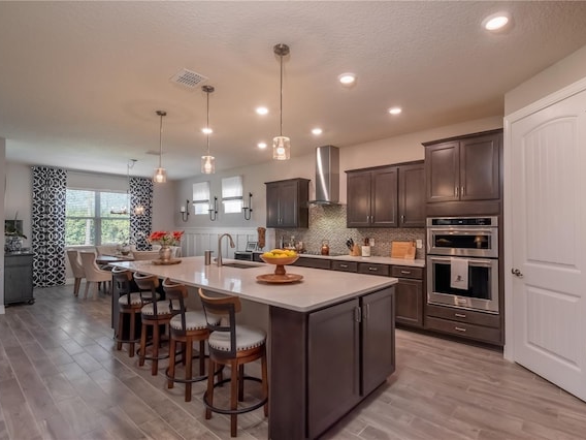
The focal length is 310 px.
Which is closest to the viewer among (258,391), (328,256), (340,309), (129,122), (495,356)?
(340,309)

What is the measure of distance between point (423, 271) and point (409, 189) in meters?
1.19

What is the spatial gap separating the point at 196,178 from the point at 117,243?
105 inches

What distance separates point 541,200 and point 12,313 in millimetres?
7179

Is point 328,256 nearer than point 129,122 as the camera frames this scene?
No

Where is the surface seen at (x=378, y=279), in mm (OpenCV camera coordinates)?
(748, 519, 2717)

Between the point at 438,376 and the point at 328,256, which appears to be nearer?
the point at 438,376

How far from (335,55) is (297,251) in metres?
3.92

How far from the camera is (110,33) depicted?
228cm

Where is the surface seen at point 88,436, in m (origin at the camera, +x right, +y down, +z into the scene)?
(-1.33, 1.40, 2.06)

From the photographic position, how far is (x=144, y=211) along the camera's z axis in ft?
28.6

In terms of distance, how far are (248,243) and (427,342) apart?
4.27 m

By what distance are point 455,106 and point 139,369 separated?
4.38m

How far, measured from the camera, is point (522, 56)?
2501mm

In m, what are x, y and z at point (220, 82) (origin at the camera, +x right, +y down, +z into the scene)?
(-0.70, -1.33, 3.03)

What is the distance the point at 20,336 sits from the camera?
395 centimetres

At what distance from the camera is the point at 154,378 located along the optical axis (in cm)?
285

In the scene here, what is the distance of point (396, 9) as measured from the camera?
2.00m

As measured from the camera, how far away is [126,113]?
3.89m

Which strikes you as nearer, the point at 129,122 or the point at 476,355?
the point at 476,355

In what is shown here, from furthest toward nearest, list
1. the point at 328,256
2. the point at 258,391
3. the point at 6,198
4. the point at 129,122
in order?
the point at 6,198 → the point at 328,256 → the point at 129,122 → the point at 258,391

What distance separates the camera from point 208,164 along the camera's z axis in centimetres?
331

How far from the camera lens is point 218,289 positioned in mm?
2301
